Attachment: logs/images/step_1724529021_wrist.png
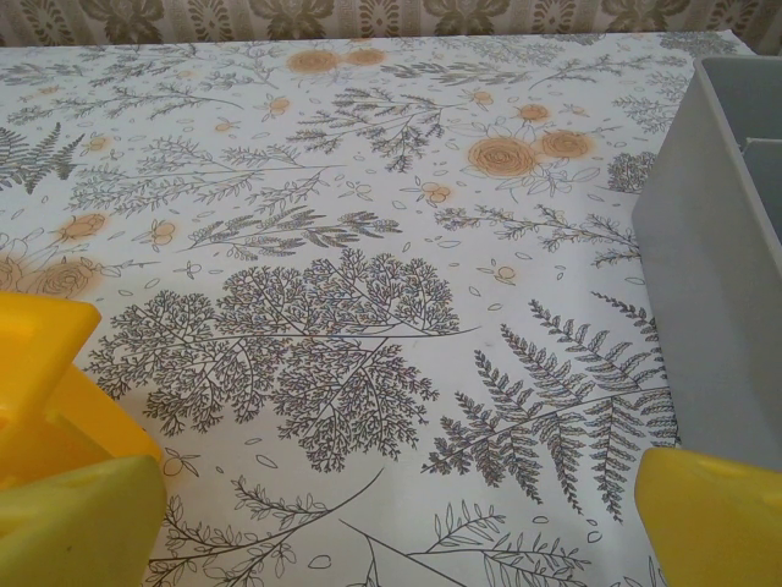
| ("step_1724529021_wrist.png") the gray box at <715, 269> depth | 14.9 cm. |
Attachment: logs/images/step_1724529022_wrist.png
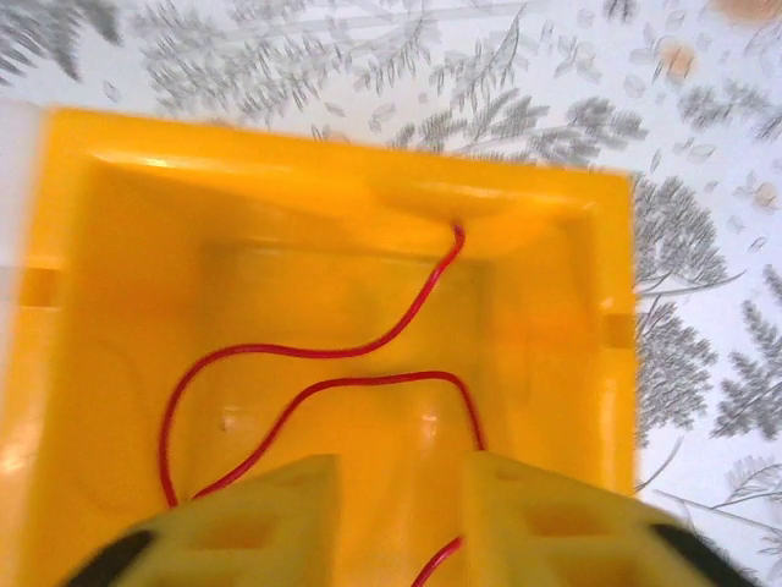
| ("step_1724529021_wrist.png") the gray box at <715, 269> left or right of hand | Right. |
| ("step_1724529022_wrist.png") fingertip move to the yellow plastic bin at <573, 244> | Right by 4.0 cm, up by 3.6 cm, forward by 3.2 cm. |
